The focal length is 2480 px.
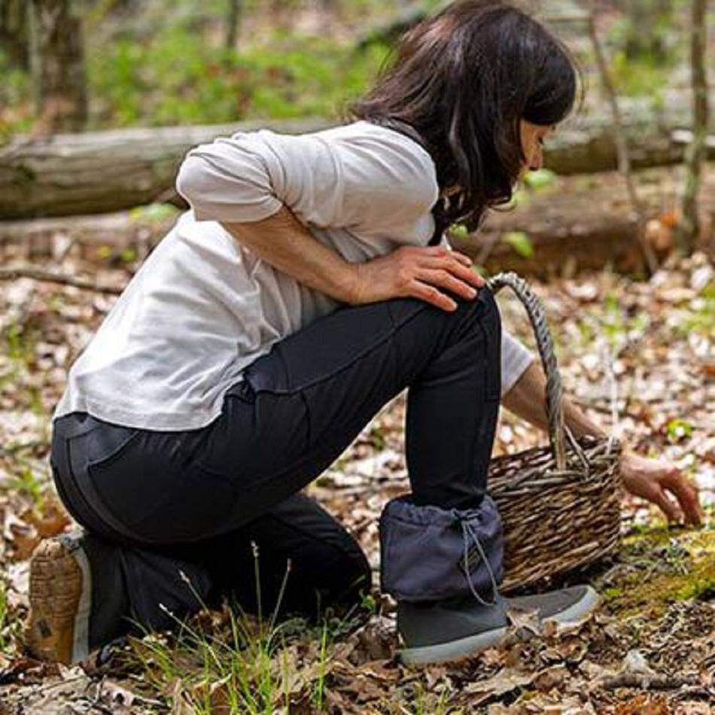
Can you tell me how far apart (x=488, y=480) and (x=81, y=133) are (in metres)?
9.38

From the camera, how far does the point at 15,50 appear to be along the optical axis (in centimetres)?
2009

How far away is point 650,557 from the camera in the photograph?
5.61 m

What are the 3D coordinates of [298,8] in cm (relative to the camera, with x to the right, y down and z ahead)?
(-67, -394, 2801)

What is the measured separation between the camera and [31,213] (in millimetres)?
11450

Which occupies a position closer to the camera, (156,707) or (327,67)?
(156,707)

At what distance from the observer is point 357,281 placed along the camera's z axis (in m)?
4.77

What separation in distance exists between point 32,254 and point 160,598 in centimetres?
640

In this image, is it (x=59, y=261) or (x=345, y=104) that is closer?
(x=345, y=104)

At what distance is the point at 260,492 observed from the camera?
4.74 m

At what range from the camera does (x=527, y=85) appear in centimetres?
478

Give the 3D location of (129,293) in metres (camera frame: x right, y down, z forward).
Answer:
(-0.46, -0.13, 4.99)

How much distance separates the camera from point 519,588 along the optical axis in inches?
212

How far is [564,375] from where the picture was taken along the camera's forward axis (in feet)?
29.3

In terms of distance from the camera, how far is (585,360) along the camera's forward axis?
29.9ft

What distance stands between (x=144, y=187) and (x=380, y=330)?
23.1ft

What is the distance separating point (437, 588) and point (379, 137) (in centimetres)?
88

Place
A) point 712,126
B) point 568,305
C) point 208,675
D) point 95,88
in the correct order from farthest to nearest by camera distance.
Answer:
point 95,88 > point 712,126 > point 568,305 > point 208,675

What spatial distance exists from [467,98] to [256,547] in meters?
1.06

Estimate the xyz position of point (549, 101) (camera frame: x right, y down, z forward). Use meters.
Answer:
(0.37, -0.50, 4.85)

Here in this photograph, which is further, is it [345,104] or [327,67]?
[327,67]

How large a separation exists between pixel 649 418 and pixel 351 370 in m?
3.32

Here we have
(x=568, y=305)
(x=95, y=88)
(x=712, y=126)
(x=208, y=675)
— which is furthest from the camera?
(x=95, y=88)
